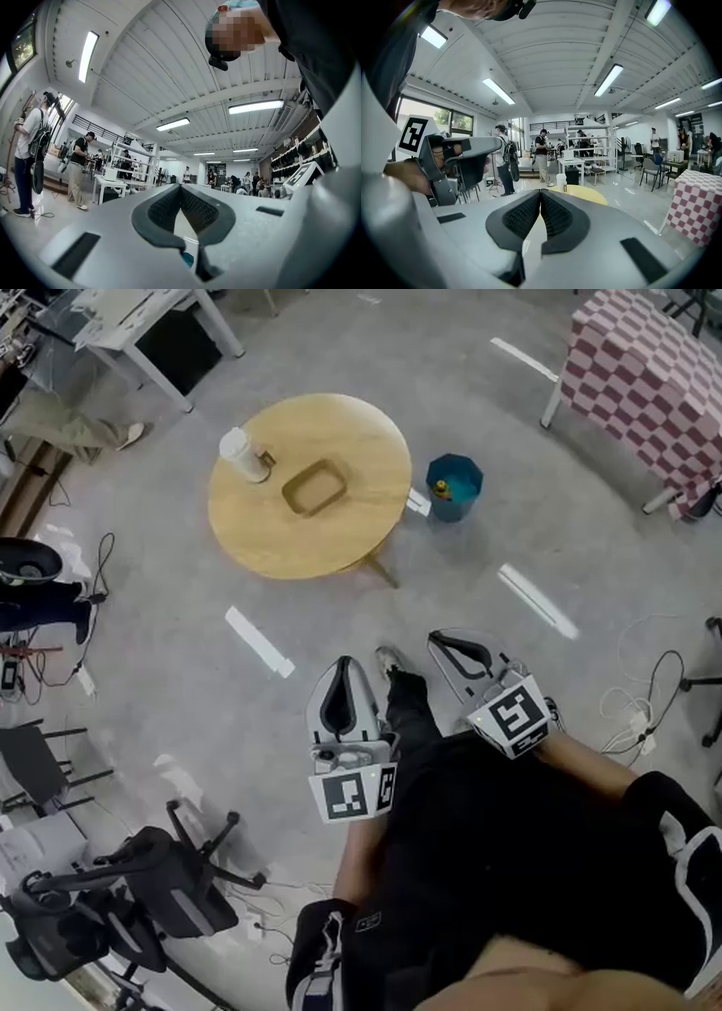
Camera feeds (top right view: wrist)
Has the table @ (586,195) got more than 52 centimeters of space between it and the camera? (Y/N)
Y.
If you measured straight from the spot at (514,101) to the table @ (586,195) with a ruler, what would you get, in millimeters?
2700 millimeters.
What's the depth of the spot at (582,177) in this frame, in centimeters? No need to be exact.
205 centimeters.
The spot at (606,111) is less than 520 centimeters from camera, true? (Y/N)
Y.
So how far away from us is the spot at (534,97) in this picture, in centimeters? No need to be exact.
282 centimeters.
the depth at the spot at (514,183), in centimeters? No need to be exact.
273 centimeters.
